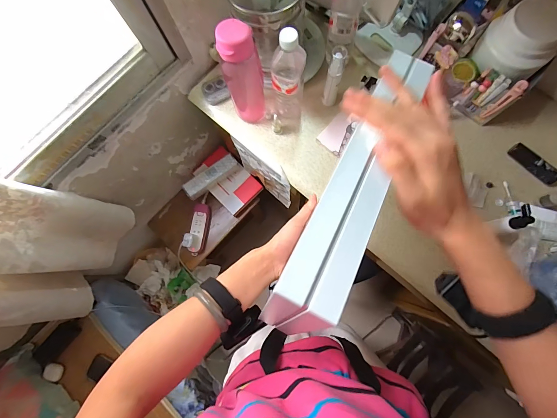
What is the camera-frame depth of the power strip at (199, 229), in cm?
100.9
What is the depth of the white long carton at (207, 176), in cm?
96.4
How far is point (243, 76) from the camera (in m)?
0.547
